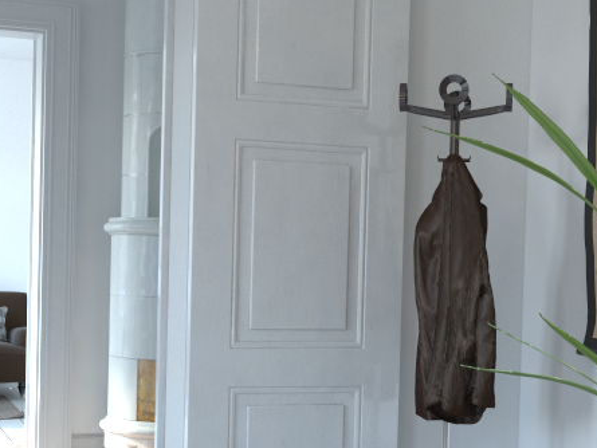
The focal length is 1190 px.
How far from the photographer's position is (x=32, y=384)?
20.9 ft

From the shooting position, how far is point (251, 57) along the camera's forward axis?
348cm

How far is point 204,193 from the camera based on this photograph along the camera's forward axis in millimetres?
3412

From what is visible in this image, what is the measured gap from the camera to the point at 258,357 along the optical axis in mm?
3458

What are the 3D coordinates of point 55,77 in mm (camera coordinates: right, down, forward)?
(-1282, -772, 6321)

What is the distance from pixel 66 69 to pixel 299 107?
3.12 metres

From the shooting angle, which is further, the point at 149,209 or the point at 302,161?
the point at 149,209

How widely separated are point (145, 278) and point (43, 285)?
0.66 metres

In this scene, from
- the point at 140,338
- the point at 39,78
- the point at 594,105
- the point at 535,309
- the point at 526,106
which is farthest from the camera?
the point at 39,78

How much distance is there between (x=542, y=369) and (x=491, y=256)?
1.29ft

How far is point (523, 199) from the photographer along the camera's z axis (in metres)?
3.88

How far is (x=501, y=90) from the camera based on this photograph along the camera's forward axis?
3.86m

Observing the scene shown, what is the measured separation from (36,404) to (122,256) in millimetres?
965

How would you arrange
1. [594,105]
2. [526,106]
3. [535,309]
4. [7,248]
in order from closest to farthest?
[526,106] → [594,105] → [535,309] → [7,248]

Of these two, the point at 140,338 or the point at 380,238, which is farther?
the point at 140,338

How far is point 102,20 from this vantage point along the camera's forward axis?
647cm

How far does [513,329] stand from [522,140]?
61 cm

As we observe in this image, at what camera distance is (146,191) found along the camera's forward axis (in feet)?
19.8

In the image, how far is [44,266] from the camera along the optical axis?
6.28 metres

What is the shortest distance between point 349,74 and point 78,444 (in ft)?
11.4

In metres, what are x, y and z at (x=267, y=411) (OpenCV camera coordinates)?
(-0.09, 0.55, 3.47)

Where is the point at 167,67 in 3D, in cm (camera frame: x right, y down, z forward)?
(-41, -49, 375)
